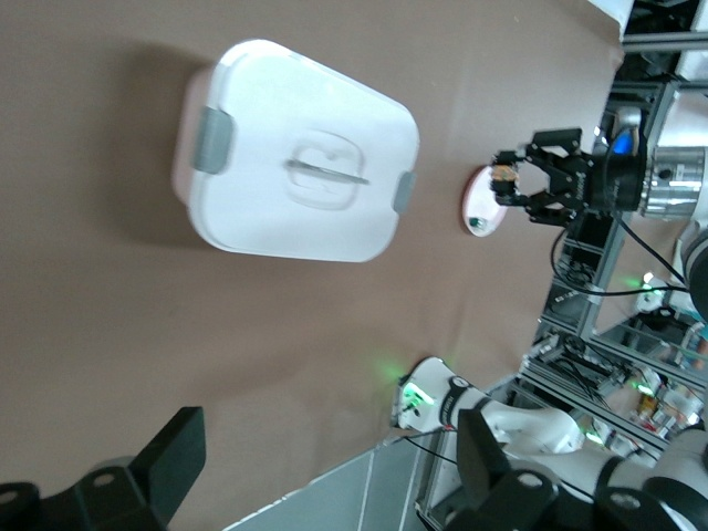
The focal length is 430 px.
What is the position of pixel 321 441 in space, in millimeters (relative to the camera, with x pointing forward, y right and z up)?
(985, -83, -395)

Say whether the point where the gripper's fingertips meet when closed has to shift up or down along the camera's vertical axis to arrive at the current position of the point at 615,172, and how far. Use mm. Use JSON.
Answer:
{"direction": "up", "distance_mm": 160}

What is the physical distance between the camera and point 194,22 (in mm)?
535

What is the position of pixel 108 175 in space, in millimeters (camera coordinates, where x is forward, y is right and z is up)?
(532, -311, 119)

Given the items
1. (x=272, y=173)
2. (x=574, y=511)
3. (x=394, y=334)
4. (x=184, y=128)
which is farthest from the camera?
(x=394, y=334)

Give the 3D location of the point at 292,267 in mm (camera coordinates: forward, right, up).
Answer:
(765, -116, 6)

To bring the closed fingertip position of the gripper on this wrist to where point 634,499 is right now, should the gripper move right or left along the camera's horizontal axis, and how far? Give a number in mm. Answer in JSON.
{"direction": "right", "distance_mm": 72}

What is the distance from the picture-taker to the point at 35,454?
58.4cm

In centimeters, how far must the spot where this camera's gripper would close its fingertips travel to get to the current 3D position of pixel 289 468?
87.5

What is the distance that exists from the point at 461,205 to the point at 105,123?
0.762 metres

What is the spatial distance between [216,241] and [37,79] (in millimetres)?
254

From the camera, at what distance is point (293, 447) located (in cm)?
93.1

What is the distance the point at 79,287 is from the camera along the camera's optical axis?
0.552 meters

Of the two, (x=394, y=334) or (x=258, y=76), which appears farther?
(x=394, y=334)

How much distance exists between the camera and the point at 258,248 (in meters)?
0.530

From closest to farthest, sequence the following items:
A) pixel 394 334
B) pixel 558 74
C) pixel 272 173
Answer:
pixel 272 173 → pixel 394 334 → pixel 558 74

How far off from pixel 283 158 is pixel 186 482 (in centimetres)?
42.7

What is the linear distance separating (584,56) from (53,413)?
56.29 inches

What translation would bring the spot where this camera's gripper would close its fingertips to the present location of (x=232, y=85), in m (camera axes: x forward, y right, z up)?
(0.279, -0.119, 0.254)

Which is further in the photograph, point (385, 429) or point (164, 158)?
point (385, 429)

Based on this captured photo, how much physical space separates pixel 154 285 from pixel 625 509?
631mm

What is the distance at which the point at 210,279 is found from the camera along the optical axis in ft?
2.196

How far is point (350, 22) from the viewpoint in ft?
2.220

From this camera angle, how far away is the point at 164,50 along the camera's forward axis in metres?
0.525

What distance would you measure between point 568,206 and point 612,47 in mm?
1112

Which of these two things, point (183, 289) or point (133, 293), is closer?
point (133, 293)

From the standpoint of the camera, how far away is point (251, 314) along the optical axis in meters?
0.741
